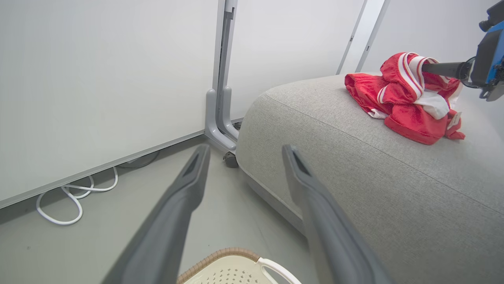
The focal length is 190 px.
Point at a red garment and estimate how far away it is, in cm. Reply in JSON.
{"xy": [406, 97], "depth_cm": 33.2}
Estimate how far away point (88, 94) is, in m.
0.429
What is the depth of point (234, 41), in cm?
67.0
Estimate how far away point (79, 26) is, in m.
0.365
